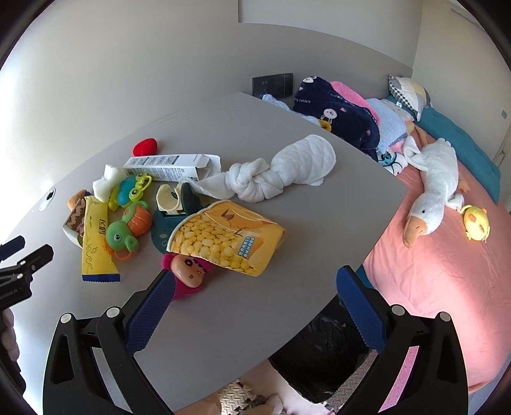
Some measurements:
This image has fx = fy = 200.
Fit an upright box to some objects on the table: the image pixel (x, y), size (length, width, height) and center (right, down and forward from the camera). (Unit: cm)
1. green orange turtle toy: [121, 235], [7.1, 4.4, 2.9], [-14.2, 2.7, 19.6] cm
2. white knotted towel: [307, 160], [18.8, 5.0, 4.8], [2.0, -3.8, 23.6] cm

